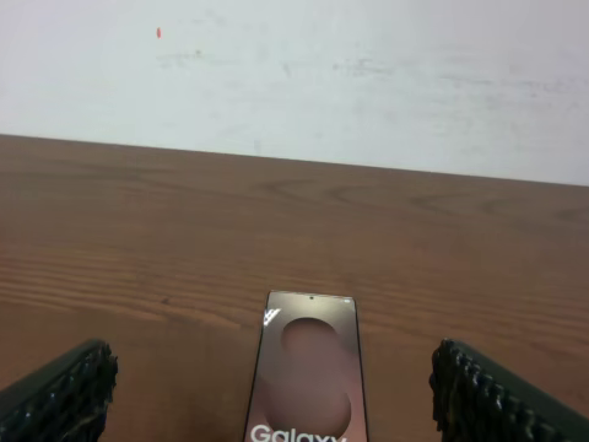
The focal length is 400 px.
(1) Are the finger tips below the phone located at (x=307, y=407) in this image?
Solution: no
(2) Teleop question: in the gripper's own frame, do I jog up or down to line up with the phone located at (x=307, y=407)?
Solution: down
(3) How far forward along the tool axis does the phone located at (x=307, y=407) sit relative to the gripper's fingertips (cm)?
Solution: 10.6 cm
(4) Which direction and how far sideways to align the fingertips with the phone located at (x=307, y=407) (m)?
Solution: right: 0.020 m
